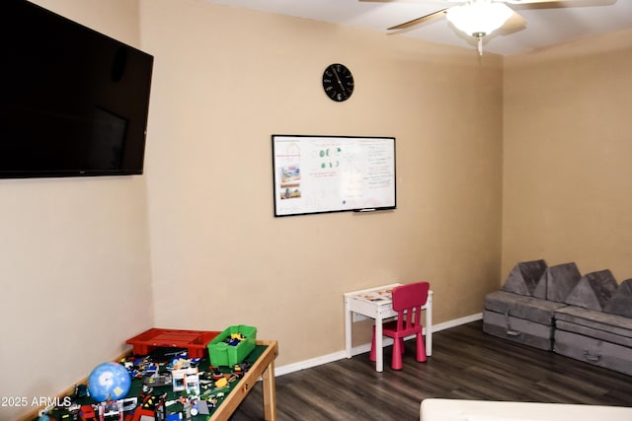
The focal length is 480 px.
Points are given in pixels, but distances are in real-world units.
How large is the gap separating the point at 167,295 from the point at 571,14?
3749 mm

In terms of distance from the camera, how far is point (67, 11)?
90.7 inches

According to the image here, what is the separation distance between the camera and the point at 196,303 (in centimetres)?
334

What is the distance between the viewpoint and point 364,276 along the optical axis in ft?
13.8

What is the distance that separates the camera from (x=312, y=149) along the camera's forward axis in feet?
12.4

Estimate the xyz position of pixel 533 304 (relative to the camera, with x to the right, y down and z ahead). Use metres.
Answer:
(1.96, 0.84, 4.28)

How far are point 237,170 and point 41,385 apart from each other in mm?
1843

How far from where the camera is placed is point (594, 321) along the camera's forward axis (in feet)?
12.5

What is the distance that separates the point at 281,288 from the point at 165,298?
2.98 feet

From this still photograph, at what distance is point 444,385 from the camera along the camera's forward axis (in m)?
3.48

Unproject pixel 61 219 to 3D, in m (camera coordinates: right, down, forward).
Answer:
(-1.21, 0.04, 2.26)

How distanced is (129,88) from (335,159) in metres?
1.81

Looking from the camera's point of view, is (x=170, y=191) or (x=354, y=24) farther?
(x=354, y=24)

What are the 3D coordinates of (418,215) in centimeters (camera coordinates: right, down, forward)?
(97, 5, 452)

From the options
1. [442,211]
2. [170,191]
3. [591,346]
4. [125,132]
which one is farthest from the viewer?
[442,211]

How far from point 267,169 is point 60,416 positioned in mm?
2097

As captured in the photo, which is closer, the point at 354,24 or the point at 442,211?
the point at 354,24

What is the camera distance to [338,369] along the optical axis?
3832 millimetres

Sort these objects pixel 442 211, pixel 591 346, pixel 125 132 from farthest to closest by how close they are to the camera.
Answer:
pixel 442 211, pixel 591 346, pixel 125 132

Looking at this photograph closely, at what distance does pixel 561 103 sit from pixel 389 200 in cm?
201

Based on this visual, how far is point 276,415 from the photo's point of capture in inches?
121

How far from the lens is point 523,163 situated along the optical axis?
16.3ft
